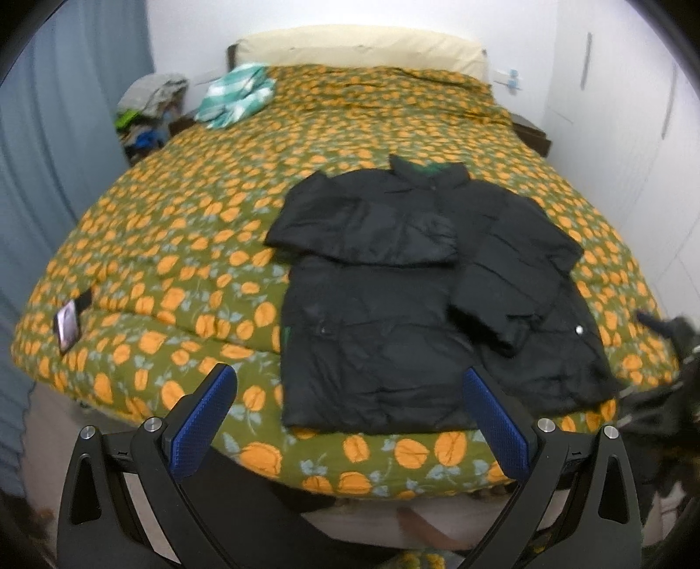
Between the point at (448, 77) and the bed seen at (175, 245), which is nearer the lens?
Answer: the bed seen at (175, 245)
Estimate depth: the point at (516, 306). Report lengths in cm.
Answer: 32.1 cm
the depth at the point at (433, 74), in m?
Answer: 1.207 m
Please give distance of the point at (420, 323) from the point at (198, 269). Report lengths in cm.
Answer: 39.9 cm
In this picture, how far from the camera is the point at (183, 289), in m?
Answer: 0.424 m
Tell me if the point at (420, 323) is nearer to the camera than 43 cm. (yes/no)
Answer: yes
